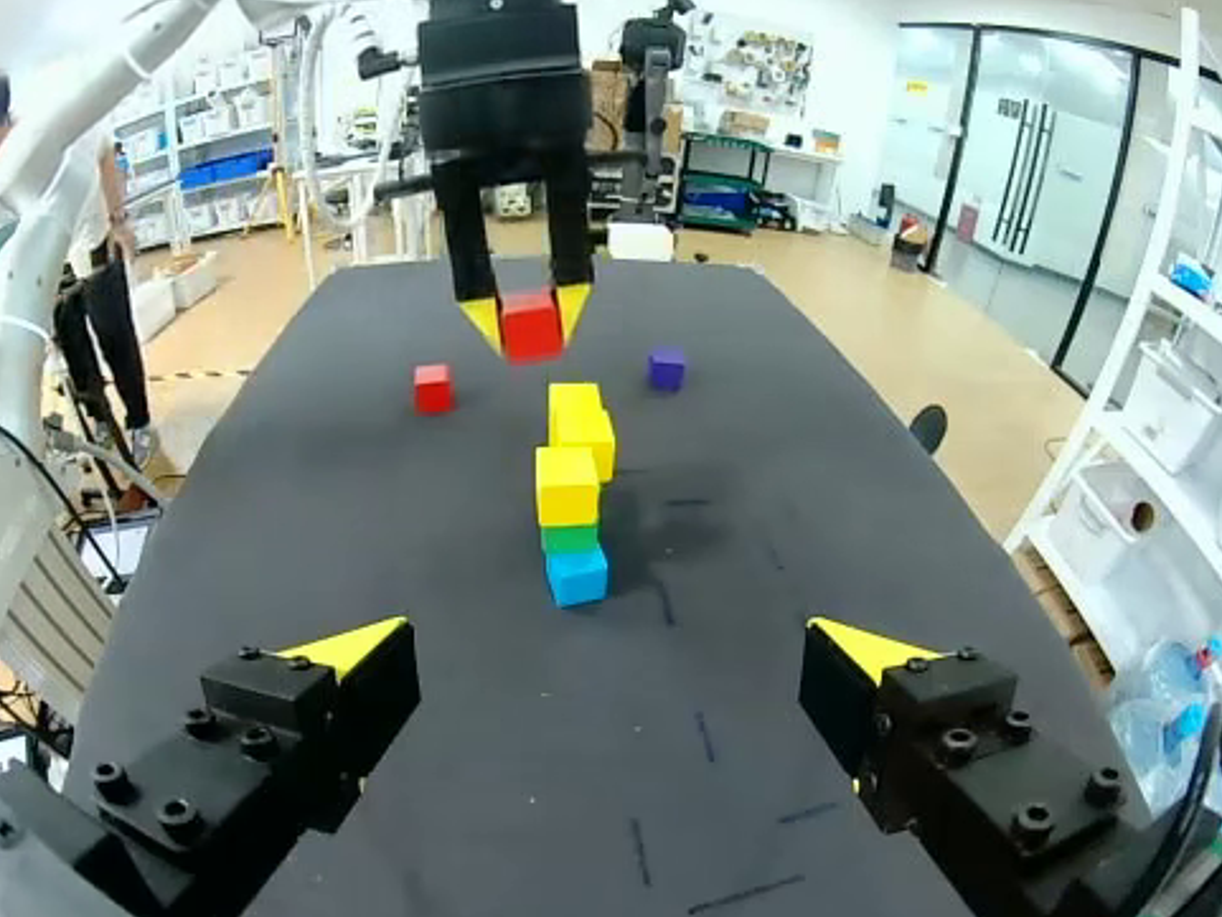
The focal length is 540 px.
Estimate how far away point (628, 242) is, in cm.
262.4
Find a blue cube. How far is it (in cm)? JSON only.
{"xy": [575, 572], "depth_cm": 29.2}
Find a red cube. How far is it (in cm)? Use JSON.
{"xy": [529, 318], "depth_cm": 27.7}
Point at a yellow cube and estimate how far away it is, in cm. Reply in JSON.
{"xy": [565, 471], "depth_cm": 27.0}
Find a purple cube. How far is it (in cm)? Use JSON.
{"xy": [666, 367], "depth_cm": 49.6}
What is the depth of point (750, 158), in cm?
405.2
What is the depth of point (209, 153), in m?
2.923
